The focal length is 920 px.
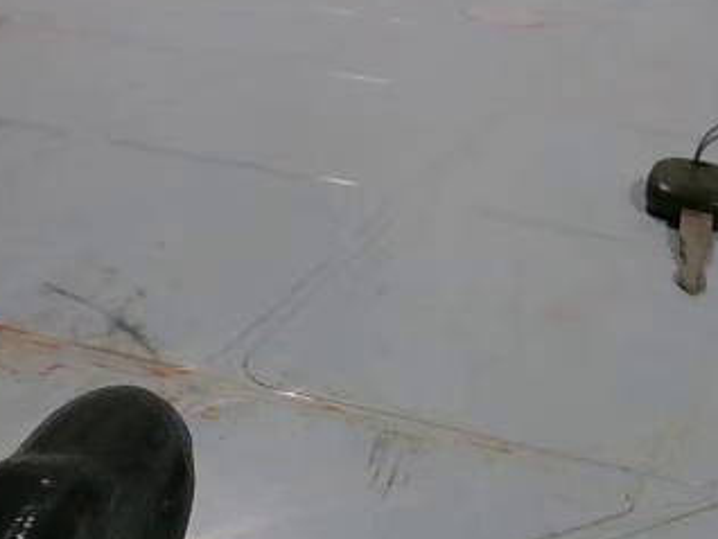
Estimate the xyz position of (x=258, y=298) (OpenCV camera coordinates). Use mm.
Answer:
(-24, 7, 225)

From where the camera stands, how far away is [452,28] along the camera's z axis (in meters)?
0.50

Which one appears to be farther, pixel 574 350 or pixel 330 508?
pixel 574 350

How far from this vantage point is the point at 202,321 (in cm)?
21.4

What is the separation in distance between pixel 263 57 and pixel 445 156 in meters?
0.13

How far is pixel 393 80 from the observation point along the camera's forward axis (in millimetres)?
406

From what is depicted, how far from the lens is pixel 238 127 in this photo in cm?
33.2

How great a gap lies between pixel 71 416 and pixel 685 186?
0.25 m

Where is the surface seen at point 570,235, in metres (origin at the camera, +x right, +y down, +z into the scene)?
(0.064, -0.010, 0.274)

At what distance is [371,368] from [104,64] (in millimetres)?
237

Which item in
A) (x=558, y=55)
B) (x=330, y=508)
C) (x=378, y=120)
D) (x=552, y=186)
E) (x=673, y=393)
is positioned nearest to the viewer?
(x=330, y=508)

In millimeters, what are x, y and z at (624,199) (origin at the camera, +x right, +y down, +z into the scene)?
(88, -23, 302)

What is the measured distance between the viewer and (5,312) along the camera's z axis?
8.23 inches

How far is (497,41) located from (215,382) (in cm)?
33.8

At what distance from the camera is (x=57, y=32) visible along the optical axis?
1.392ft

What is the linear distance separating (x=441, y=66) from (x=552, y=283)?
20.9 centimetres

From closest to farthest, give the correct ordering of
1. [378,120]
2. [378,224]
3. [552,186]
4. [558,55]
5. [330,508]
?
1. [330,508]
2. [378,224]
3. [552,186]
4. [378,120]
5. [558,55]

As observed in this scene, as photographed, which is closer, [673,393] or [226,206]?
[673,393]

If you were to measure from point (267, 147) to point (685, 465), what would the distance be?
18.5 centimetres

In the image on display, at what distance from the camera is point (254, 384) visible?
19.2cm

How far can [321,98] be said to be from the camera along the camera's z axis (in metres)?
0.37

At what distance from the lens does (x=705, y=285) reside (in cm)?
25.3
